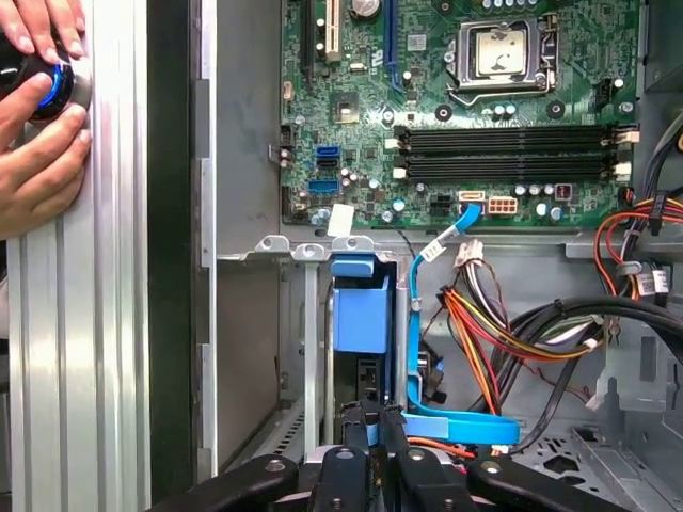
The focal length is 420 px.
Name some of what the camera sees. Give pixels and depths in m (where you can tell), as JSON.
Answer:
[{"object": "disk", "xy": [362, 316], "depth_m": 0.174}, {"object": "light-blue data cable", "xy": [415, 321]}]

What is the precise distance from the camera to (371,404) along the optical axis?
0.551 ft

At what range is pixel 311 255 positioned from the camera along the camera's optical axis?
17.6 cm

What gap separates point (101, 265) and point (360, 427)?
0.320 m

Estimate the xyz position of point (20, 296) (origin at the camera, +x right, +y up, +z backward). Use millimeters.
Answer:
(-299, -33, -390)

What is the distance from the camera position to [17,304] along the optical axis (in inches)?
15.39

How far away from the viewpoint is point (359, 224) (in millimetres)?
315

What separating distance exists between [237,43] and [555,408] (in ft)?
1.037

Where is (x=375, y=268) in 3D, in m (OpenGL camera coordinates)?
(0.014, -0.003, -0.178)

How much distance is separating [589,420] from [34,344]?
476 millimetres

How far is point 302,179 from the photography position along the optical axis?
12.64 inches

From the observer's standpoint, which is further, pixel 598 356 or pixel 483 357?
pixel 598 356

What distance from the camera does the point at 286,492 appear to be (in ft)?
0.339

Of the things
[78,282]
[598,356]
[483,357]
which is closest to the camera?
[483,357]

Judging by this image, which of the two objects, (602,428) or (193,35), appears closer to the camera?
(193,35)

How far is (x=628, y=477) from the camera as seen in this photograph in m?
0.251

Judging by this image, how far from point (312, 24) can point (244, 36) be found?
66mm

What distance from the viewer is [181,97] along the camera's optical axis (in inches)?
6.62
